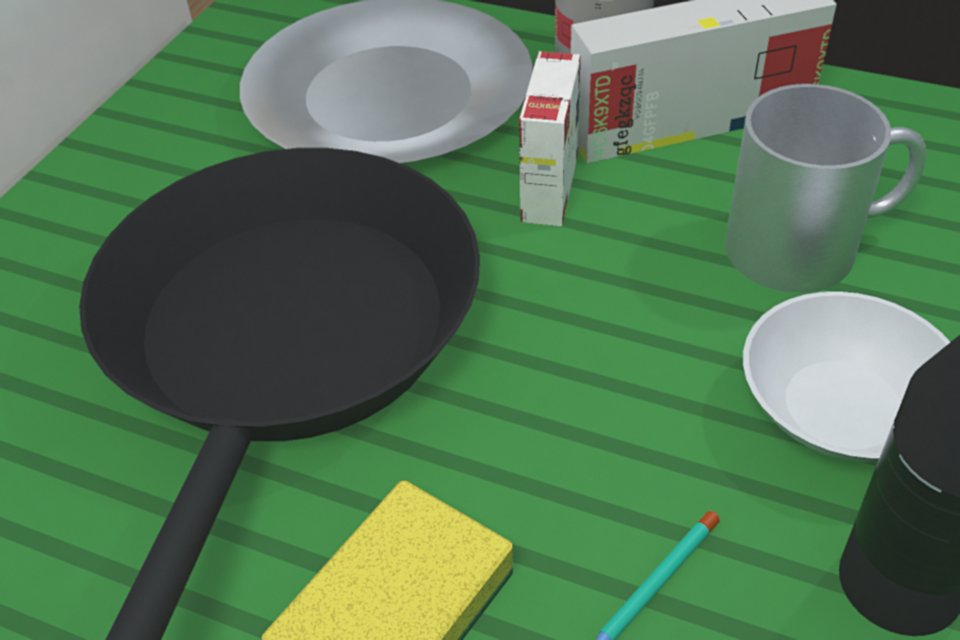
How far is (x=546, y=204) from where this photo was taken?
71.9cm

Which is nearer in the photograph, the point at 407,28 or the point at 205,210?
the point at 205,210

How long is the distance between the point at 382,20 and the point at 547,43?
0.140 metres

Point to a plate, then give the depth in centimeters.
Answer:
(387, 79), 85.5 centimeters

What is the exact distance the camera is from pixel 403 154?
30.20 inches

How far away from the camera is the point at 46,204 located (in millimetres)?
769

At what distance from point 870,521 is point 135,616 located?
1.088 feet

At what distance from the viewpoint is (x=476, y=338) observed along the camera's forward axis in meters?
0.663

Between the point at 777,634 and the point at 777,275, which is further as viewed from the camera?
the point at 777,275

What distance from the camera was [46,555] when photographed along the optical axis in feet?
1.862

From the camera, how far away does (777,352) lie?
2.052 ft

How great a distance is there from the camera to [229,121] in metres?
0.831

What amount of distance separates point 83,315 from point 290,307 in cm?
12.4

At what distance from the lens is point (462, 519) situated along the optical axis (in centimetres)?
54.0

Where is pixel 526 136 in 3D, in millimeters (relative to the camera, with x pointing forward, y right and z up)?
(682, 30, 117)

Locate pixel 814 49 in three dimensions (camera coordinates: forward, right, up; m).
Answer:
(0.764, 0.238, 0.193)

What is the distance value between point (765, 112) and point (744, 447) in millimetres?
214

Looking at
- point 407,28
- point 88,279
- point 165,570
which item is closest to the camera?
point 165,570
